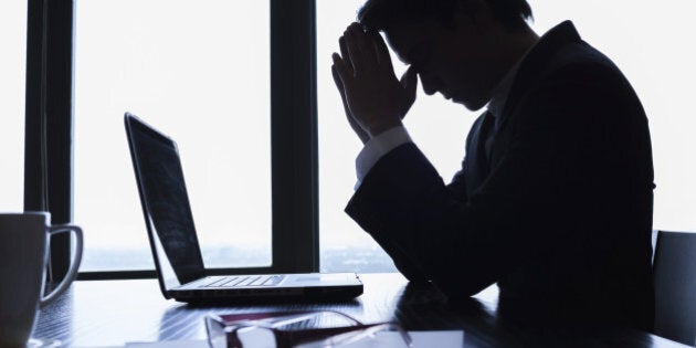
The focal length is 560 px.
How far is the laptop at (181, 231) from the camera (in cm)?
86.7
